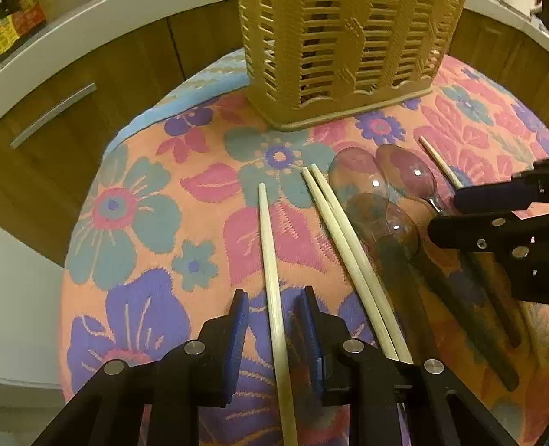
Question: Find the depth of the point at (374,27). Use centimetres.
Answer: Roughly 12.8 cm from the viewpoint.

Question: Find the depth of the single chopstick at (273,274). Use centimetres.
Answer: Roughly 13.2 cm from the viewpoint.

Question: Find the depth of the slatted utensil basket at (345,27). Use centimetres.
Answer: Roughly 12.2 cm from the viewpoint.

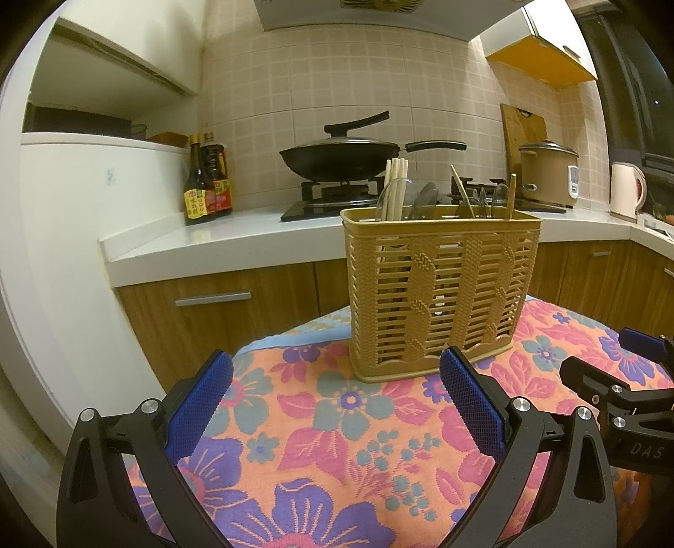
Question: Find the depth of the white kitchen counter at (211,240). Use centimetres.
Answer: Roughly 35.4 cm from the viewpoint.

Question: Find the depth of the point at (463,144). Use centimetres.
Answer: Roughly 57.3 cm from the viewpoint.

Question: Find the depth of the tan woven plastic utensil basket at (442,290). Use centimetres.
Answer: Roughly 19.3 cm from the viewpoint.

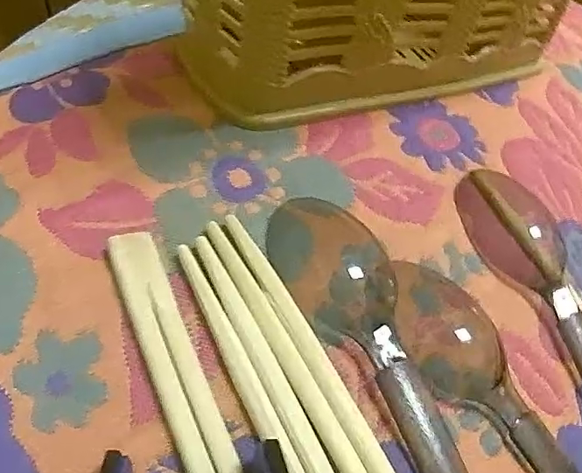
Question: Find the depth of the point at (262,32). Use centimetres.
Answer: Roughly 16.6 cm from the viewpoint.

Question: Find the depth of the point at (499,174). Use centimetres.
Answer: Roughly 19.9 cm from the viewpoint.

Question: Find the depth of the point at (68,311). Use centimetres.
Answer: Roughly 14.0 cm from the viewpoint.

